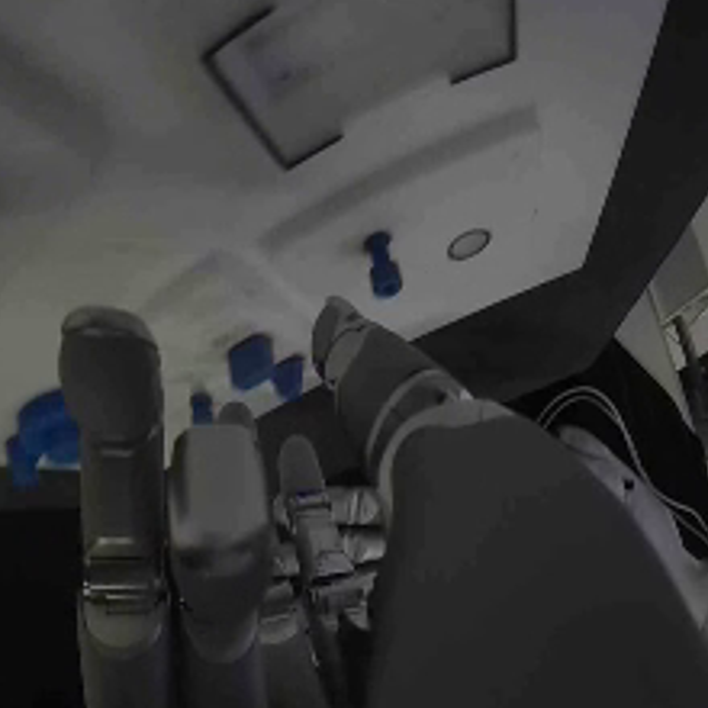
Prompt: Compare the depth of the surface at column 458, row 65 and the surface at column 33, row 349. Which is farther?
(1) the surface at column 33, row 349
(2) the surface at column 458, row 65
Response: 1

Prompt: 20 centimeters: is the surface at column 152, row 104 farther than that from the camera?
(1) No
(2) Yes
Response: 1

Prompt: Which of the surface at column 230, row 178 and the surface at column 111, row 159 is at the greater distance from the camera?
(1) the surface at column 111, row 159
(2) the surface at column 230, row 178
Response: 2

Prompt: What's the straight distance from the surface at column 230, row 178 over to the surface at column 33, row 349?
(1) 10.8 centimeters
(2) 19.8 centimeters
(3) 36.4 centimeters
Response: 1

